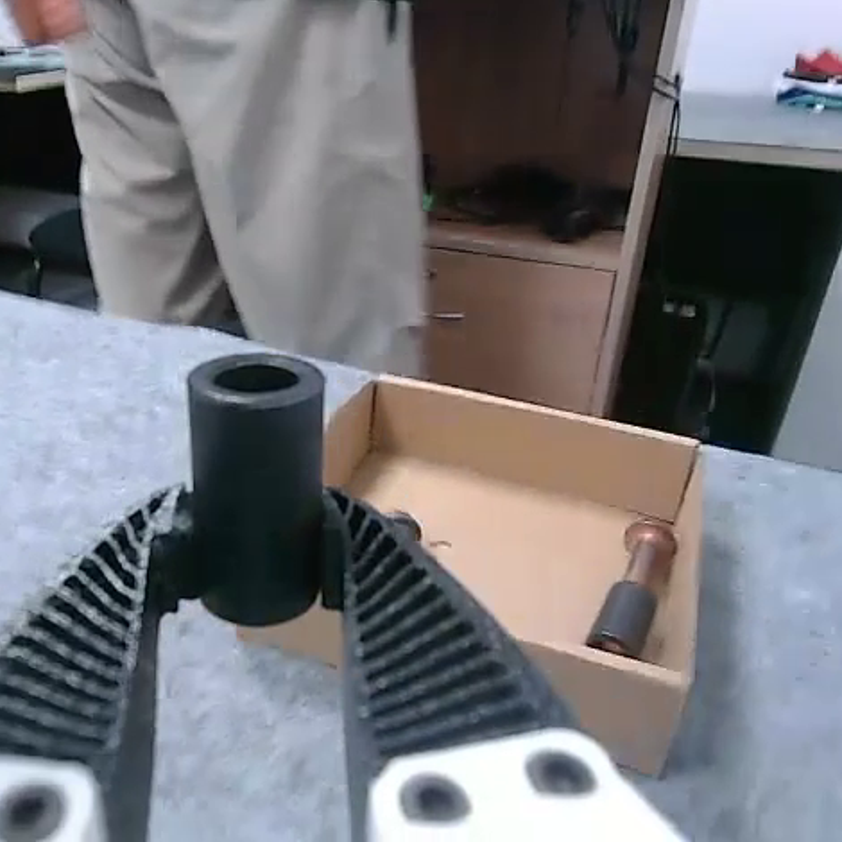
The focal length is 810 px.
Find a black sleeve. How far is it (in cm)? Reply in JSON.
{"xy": [257, 486], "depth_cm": 11.4}
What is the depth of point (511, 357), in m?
1.281
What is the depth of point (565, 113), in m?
1.309
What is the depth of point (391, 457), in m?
0.417
